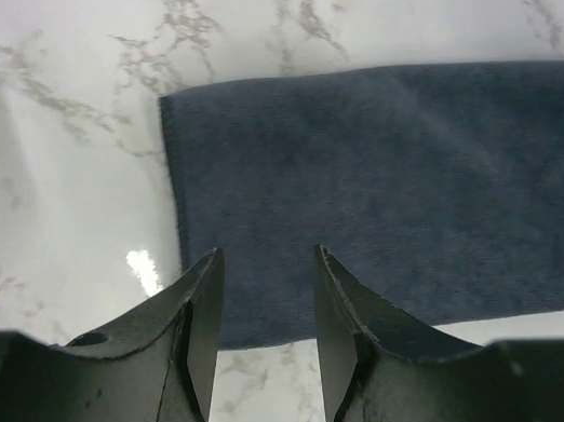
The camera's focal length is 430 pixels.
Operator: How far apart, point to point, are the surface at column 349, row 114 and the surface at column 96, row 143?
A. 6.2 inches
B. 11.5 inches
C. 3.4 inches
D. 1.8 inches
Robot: A. 6.2 inches
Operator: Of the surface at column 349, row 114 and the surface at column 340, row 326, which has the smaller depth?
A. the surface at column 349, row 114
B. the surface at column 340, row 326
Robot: B. the surface at column 340, row 326
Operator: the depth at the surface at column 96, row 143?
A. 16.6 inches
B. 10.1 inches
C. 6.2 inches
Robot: B. 10.1 inches
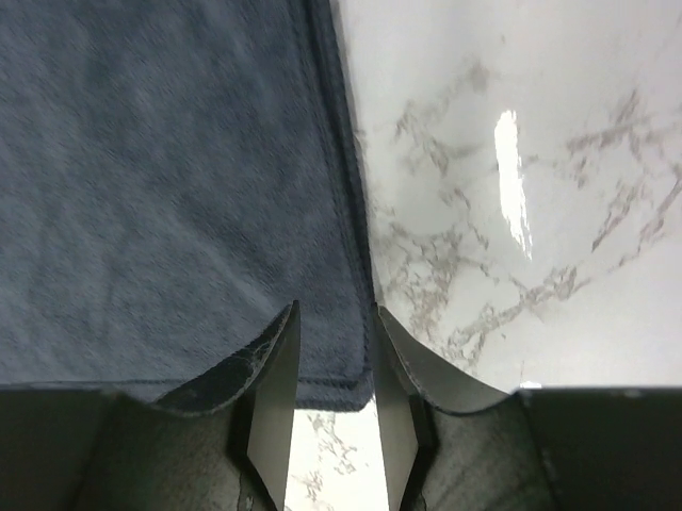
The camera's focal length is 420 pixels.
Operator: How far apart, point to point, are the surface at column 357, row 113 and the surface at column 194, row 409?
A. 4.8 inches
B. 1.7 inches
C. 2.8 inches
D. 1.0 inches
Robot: A. 4.8 inches
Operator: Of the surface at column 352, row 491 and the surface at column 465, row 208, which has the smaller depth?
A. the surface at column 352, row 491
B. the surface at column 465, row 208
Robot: B. the surface at column 465, row 208
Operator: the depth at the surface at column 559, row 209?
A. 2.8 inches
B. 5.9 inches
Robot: B. 5.9 inches
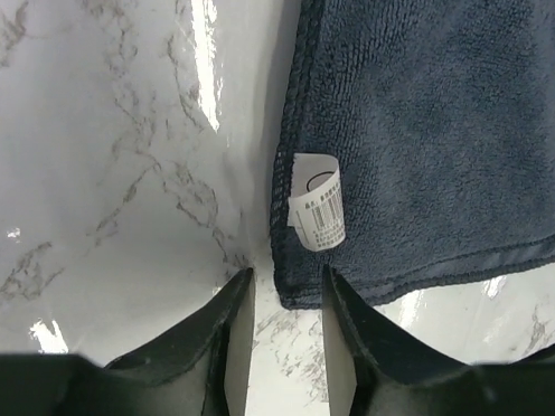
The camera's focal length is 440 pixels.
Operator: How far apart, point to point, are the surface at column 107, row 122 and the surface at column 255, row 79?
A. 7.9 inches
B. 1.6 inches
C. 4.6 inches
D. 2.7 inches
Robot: B. 1.6 inches
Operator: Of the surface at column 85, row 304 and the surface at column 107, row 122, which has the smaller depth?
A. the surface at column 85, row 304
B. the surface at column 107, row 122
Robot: B. the surface at column 107, row 122
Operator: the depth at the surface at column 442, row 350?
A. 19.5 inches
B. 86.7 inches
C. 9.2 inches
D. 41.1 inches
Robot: C. 9.2 inches
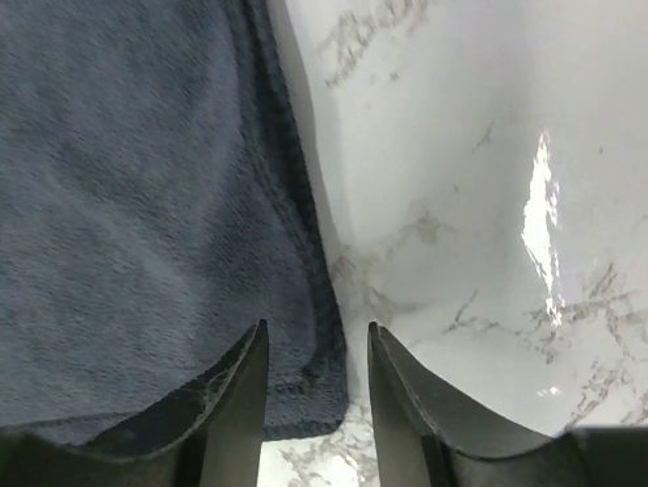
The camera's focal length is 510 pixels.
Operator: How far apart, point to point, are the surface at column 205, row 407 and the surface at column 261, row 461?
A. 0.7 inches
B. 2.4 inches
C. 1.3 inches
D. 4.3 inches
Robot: D. 4.3 inches
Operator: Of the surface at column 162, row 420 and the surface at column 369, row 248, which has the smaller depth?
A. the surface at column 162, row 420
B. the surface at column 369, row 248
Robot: A. the surface at column 162, row 420
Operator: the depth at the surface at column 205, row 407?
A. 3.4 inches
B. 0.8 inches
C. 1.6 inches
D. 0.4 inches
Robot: A. 3.4 inches
